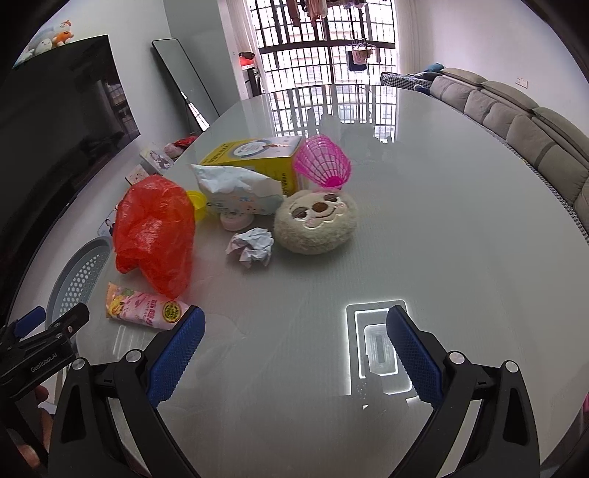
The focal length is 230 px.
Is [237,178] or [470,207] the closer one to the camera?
[237,178]

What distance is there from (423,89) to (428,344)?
312.1cm

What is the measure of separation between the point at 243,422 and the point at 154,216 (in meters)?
0.161

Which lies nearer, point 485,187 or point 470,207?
point 470,207

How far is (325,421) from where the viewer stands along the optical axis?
0.389 feet

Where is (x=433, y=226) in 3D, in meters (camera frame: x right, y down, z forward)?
(0.152, -0.027, 0.215)

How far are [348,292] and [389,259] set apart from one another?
0.053 metres

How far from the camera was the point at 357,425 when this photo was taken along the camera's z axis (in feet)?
0.369

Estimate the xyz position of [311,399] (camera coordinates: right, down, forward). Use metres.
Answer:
(0.011, 0.102, 0.130)

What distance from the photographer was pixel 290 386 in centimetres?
13.9

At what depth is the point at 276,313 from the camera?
0.179 m

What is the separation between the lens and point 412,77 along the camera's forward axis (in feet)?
6.724

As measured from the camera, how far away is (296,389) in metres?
0.137

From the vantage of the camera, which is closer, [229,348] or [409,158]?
[229,348]

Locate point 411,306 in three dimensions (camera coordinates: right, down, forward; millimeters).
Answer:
(95, 46, 163)

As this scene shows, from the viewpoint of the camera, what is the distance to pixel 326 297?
18.2cm

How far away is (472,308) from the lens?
148 millimetres

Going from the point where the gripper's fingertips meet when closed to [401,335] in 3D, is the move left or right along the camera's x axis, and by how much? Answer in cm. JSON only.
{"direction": "right", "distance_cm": 4.8}

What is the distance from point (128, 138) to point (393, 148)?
4.611ft

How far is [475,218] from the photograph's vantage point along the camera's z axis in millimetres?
213

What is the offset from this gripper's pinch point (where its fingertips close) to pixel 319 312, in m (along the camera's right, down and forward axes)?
(0.018, 0.012, 0.045)

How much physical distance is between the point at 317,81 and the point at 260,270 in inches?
159.28

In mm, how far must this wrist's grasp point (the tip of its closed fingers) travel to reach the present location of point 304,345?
45

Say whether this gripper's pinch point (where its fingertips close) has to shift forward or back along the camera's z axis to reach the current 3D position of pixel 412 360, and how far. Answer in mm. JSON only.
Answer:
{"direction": "back", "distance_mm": 52}

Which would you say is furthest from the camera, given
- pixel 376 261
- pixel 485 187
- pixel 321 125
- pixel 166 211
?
pixel 321 125

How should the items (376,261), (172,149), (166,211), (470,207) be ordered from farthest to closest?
1. (172,149)
2. (470,207)
3. (376,261)
4. (166,211)

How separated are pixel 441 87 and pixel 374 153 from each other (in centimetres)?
272.7
